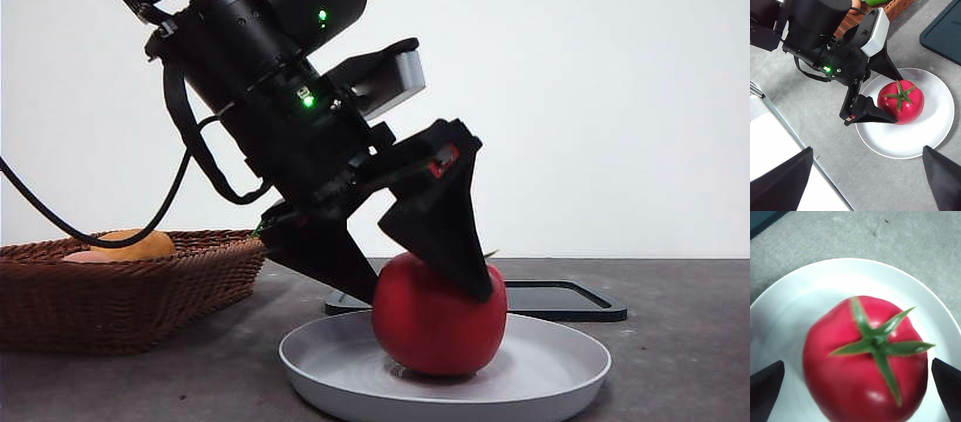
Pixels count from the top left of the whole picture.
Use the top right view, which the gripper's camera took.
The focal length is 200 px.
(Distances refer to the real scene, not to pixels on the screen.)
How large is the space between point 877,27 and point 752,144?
43.1 centimetres

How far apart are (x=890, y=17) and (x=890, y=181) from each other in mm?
370

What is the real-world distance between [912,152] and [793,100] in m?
0.32

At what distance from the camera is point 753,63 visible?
64.4 cm

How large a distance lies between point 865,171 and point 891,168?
0.05m

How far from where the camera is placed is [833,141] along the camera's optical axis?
1.367 ft

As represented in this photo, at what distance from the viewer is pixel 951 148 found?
32.3 centimetres

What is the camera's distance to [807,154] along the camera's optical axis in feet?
0.37

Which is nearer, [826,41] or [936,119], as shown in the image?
[826,41]

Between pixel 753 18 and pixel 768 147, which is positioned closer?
pixel 753 18

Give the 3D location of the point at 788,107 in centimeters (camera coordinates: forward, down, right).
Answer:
(50.5, 0.5, -16.6)

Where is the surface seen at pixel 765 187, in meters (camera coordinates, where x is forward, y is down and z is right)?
(0.080, 0.032, -0.035)

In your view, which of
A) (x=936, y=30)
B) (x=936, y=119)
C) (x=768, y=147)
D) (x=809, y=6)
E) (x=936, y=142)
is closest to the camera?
(x=809, y=6)

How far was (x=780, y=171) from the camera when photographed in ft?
0.30

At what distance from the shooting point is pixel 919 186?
0.32 metres

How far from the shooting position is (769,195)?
0.08m

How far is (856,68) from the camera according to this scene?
27.4 cm
